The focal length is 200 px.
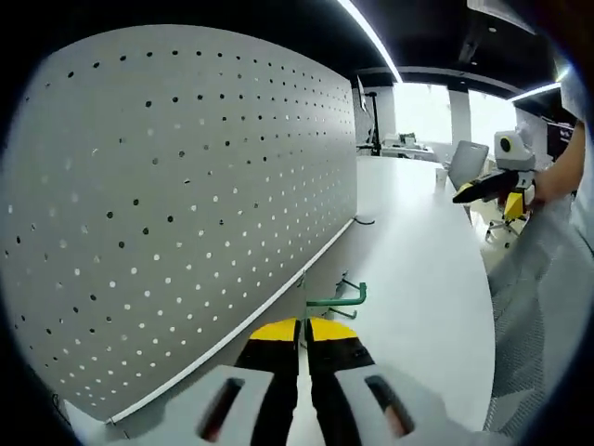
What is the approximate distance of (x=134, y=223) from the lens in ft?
0.385

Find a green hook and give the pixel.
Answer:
(343,302)

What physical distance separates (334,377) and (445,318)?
265 millimetres

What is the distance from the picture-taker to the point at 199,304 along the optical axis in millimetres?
183

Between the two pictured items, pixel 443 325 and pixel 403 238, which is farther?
pixel 403 238

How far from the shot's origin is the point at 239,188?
205 millimetres

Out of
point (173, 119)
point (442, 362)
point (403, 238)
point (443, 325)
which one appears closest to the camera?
point (173, 119)

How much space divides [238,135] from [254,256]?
148 mm

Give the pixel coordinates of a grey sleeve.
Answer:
[538,307]

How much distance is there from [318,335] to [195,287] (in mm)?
153

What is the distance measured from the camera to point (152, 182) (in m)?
0.125

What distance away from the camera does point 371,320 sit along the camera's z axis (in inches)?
9.31

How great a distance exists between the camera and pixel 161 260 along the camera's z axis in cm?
14.3

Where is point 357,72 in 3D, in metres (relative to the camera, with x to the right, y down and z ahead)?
(1.498, -3.963, 3.733)

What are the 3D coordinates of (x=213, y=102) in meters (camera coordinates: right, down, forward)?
(-0.084, -0.121, 0.150)

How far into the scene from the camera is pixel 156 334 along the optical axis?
13.8 centimetres

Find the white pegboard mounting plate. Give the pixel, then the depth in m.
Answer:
(186, 204), 0.157 m

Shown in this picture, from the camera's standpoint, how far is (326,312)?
0.257 metres

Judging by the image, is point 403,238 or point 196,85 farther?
point 403,238

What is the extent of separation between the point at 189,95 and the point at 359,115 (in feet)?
17.268
